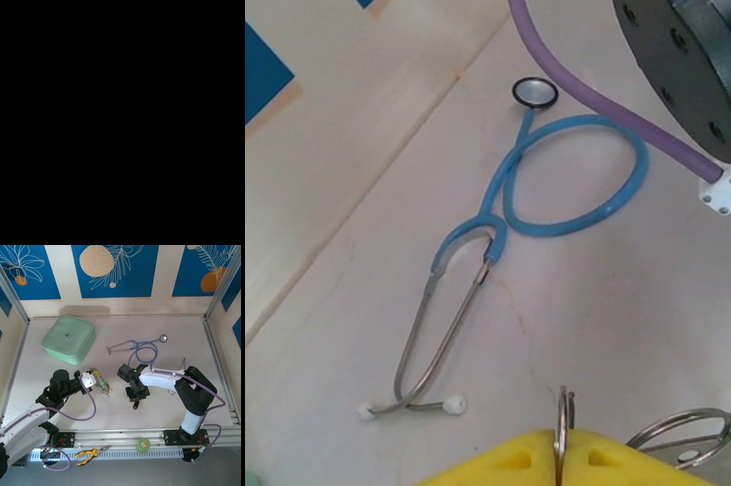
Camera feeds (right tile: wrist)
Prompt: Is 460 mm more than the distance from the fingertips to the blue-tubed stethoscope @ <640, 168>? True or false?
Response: true

